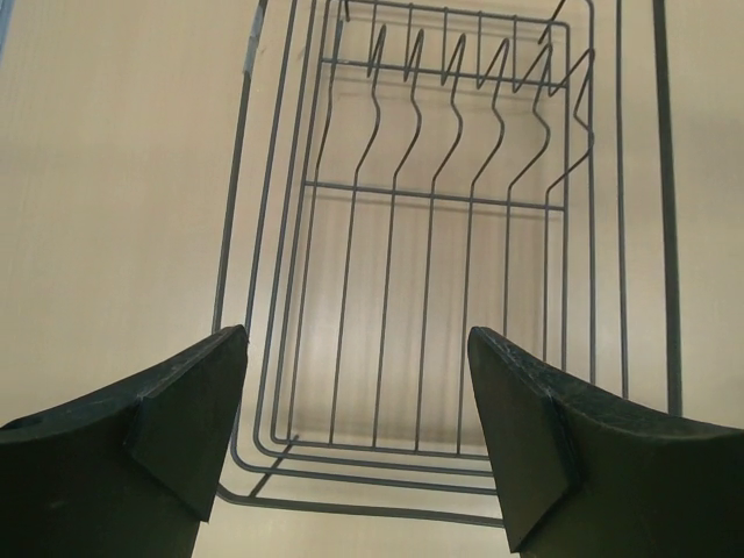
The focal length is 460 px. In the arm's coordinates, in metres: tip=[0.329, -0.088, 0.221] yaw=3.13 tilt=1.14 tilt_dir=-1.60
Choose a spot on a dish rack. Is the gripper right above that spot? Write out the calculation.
Dish rack: at (443, 200)
Going straight down, the gripper lands at: (353, 373)
Gap right in the picture ~ 0.072 m
Gap up in the picture ~ 0.139 m
Picture right, in the arm's axes = (cos(yaw), sin(yaw)) = (cos(3.13), sin(3.13)) = (-1.000, 0.012)
Picture up, in the arm's axes = (-sin(yaw), cos(yaw)) = (-0.012, -1.000)
Move = gap right * picture right + gap up * picture up = 0.072 * (-1.000, 0.012) + 0.139 * (-0.012, -1.000) = (-0.074, -0.138) m
New position = tip + move = (0.329, -0.088) + (-0.074, -0.138) = (0.255, -0.226) m
Distance to move = sqrt((-0.074)**2 + (-0.138)**2) = 0.157 m
Lined up (within 0.02 m)? 0.157 >= 0.02, so no
